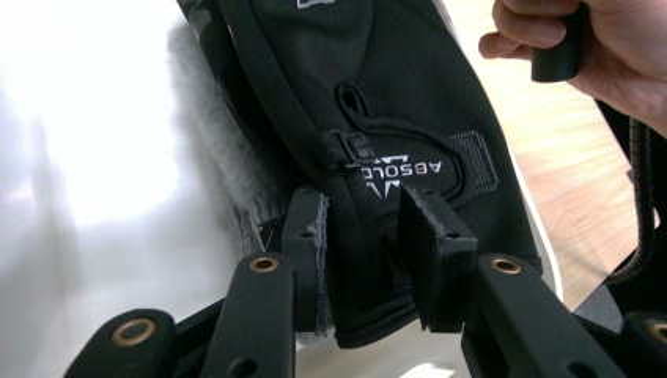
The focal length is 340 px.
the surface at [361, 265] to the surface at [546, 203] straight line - 35.9cm
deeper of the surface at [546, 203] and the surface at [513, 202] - the surface at [546, 203]
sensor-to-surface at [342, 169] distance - 10.3cm
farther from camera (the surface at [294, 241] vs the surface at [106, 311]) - the surface at [106, 311]
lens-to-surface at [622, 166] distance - 54.1cm
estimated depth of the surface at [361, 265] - 9.7cm
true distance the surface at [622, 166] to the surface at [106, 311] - 69.0cm
